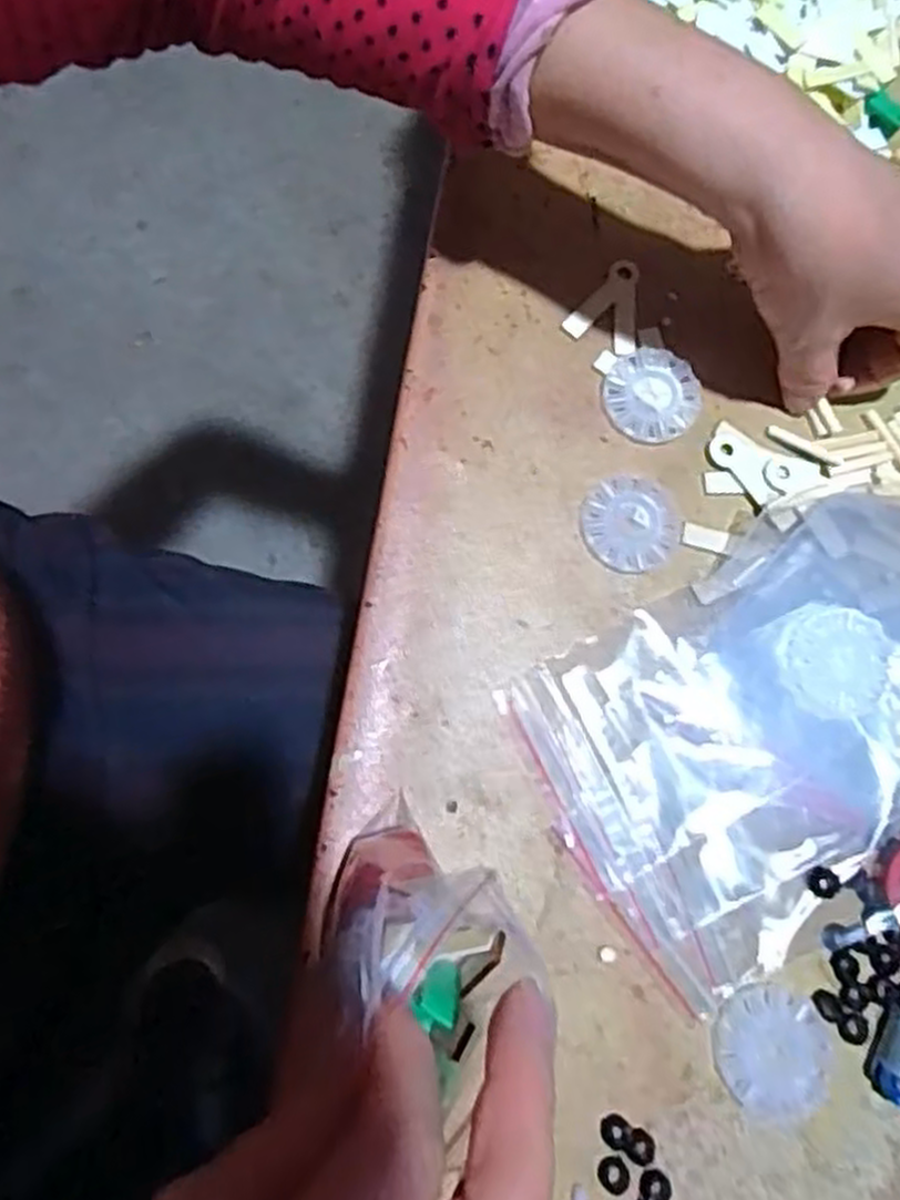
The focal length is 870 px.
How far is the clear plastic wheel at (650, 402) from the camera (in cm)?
36.4
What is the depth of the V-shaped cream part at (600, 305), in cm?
37.6
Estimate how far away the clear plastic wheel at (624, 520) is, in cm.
35.0
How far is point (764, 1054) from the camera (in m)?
0.295
